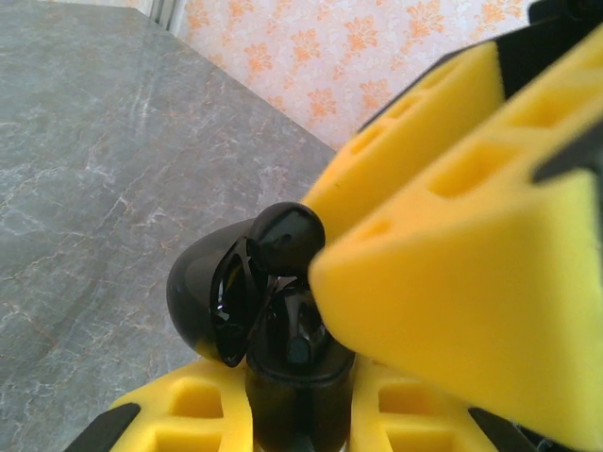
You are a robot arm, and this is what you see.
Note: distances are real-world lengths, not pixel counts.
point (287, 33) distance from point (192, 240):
453 millimeters.
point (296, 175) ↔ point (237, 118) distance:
126 millimeters.
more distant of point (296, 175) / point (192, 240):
Point (296, 175).
